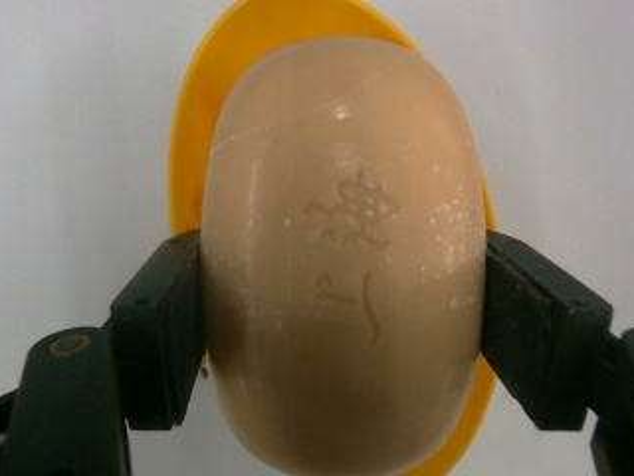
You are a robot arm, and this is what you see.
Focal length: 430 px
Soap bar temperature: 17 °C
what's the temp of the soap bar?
17 °C

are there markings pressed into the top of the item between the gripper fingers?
Yes, there are characters pressed into its top.

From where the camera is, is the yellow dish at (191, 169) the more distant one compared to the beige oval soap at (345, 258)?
Yes

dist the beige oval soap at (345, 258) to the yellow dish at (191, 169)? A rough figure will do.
4 centimeters

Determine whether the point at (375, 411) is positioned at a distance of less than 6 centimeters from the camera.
No

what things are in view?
A beige bar of soap, a yellow-orange dish, black gripper fingers and a pale surface.

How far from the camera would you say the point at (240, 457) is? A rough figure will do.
16 centimeters

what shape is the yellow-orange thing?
It looks oval.

